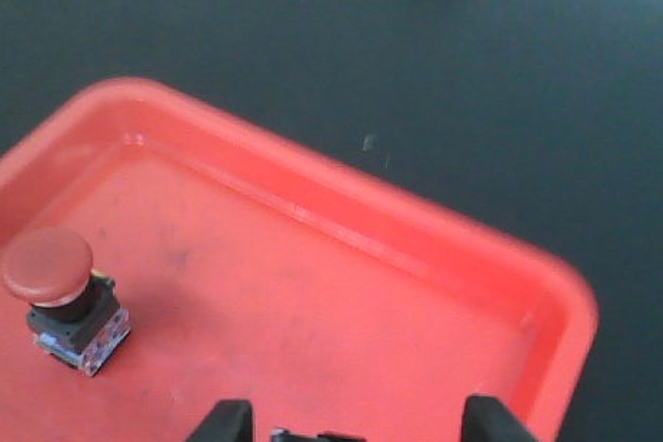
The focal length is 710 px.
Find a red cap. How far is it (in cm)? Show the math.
Position in the image: (47, 262)
Edge pixels: (2, 266), (90, 266)
Size in the image = 90 - 2 = 88 px
True size ≈ 3.7 cm
Distance = focal length × true size / size in the image = 710 × 3.7 / 88 = 29.9 cm
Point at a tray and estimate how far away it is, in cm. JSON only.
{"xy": [289, 282], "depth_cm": 40.6}
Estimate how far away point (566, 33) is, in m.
0.571
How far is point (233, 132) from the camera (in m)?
0.430
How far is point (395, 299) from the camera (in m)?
0.405
